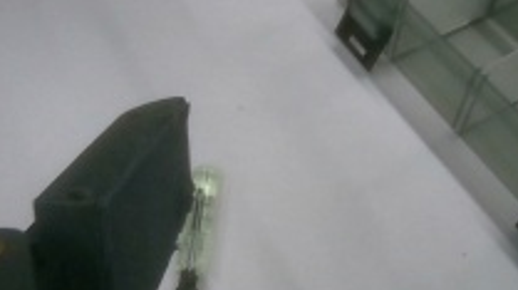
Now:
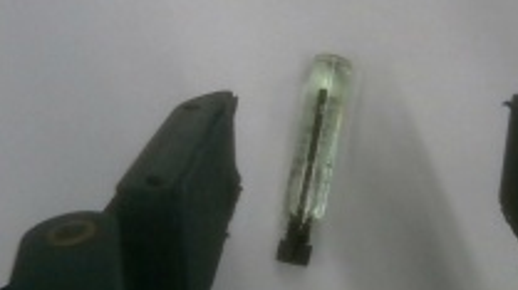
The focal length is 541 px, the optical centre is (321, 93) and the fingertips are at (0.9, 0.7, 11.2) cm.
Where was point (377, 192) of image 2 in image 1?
[248, 261]
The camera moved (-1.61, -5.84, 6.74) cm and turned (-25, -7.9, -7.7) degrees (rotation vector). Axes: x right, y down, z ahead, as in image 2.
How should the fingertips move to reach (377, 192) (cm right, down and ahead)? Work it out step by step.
In image 1: (248, 261)
Lens distortion: small
With the camera's turn undone = (248, 261) rotated by (25, 7.9, 7.7) degrees = (320, 13)
Disparity in y = 13 − 192 = -179 px
Pixels from centre = 13 − 93 = -80 px
Depth = (focal length × move down − pixels from centre × move ahead) / disparity = (541 × (-5.84) − (-80) × 6.74) / (-179) = (-3159.44 − (-539.2)) / (-179) = -2620.24 / (-179) = 14.6 cm
Right of the camera = (x − centre x) × depth / focal length = (377 − 321) × 14.6 / 541 = 1.5 cm
Down from the camera = (y − centre y) × depth / focal length = (192 − 93) × 14.6 / 541 = 2.7 cm
Offset = (right, down, depth) − fingertips = (1.5, 2.7, 14.6) − (0.9, 0.7, 11.2) = (0.6, 2.0, 3.4) cm
Between the fingers? no
